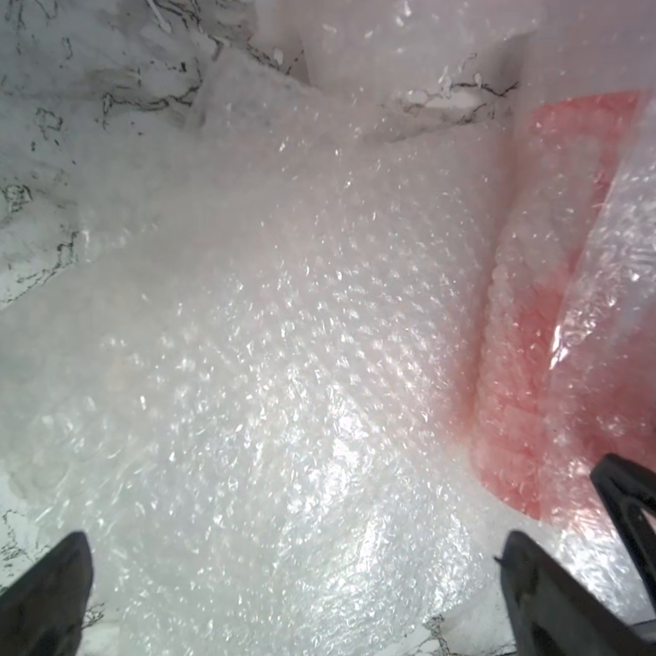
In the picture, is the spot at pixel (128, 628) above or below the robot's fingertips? Below.
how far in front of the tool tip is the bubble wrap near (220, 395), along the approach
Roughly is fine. Approx. 97 millimeters.
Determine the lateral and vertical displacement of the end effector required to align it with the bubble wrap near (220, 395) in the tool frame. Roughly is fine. Left by 30 millimeters, down by 33 millimeters.
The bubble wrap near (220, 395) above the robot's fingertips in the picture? Yes.
